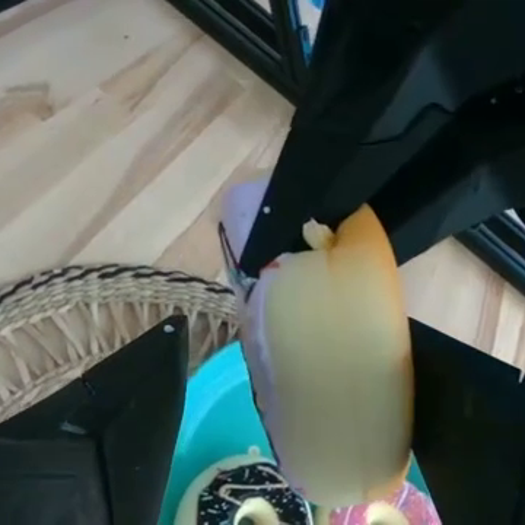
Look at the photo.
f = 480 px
Question: What's the approach distance from the fingertips to the pink-frosted donut? Reply in plain English.
Answer: Around 0.149 meters to go.

Question: Tell me which way, left or right, the TCP should go for the pink-frosted donut. Reply in plain English.
Answer: The pink-frosted donut? right.

